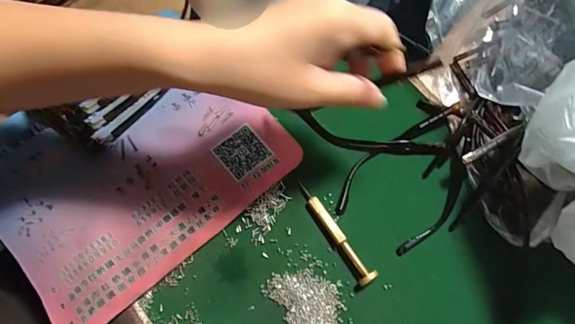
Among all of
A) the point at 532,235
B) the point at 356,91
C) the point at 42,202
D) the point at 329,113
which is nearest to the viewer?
the point at 356,91

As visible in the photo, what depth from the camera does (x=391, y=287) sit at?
0.284m

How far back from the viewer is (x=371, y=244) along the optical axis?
0.972 feet

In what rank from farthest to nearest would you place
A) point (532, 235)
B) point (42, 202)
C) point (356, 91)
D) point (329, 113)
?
point (329, 113) > point (42, 202) > point (532, 235) > point (356, 91)

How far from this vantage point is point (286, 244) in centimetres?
29.7

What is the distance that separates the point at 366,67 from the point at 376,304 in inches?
6.71

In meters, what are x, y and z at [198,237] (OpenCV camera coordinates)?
(-0.069, 0.059, 0.298)

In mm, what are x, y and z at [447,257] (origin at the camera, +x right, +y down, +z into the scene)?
(121, 72, 288)

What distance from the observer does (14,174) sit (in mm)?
320

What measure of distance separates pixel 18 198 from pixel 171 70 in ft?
0.701

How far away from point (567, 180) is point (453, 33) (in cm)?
14.5

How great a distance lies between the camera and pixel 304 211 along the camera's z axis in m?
0.304

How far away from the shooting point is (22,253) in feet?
1.016

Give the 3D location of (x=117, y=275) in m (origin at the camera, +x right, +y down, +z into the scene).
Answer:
(-0.129, 0.086, 0.289)

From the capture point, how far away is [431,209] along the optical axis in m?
0.301

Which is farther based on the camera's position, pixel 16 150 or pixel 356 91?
pixel 16 150

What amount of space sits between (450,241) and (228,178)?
17.9 centimetres

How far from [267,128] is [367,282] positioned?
145mm

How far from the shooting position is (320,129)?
32.1cm

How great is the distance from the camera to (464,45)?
0.331 metres

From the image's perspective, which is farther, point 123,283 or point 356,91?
point 123,283

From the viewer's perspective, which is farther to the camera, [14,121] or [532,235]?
[14,121]

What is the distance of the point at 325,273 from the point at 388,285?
0.048 meters
